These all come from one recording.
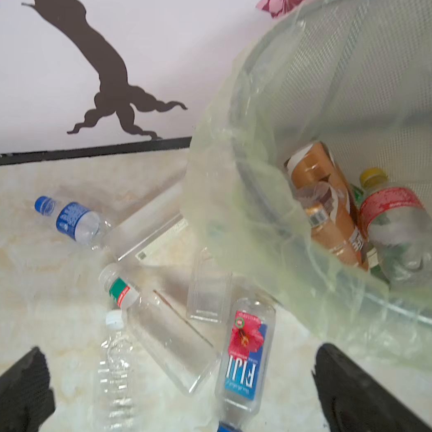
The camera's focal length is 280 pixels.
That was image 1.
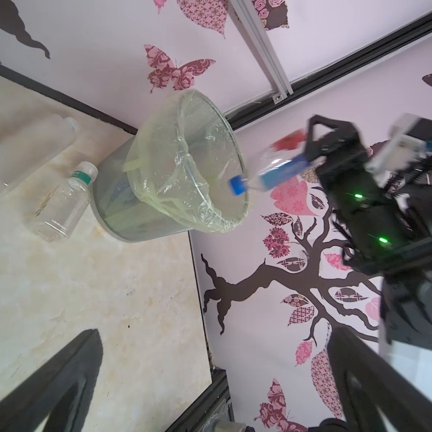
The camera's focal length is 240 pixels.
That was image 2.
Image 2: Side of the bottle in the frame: left.
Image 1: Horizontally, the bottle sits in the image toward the right.
